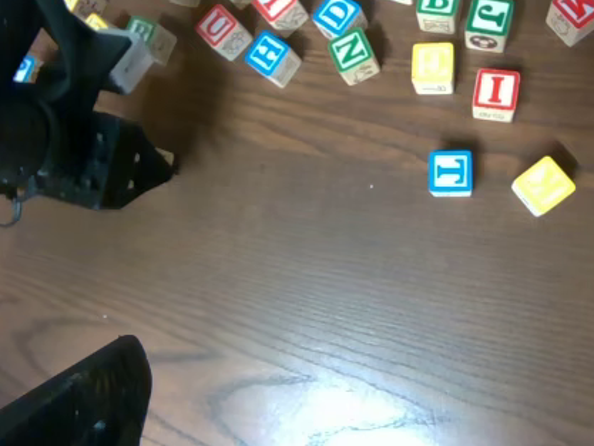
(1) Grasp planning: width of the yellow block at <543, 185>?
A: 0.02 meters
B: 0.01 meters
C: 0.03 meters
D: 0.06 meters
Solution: C
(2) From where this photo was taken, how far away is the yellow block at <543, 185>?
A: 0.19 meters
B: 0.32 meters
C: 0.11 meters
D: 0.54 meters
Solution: B
